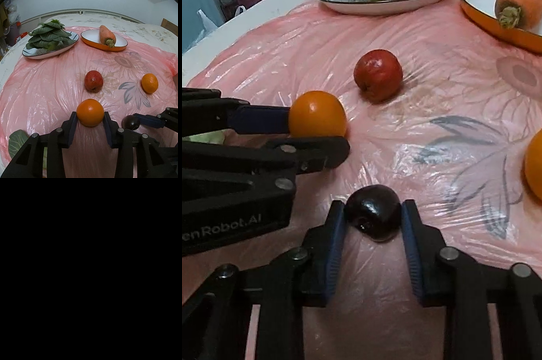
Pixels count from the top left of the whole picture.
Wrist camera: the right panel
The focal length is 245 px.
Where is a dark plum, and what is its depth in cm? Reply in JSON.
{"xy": [374, 213], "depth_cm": 10.7}
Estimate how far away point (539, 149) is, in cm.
10.5
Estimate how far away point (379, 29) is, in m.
0.220
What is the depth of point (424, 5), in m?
0.240
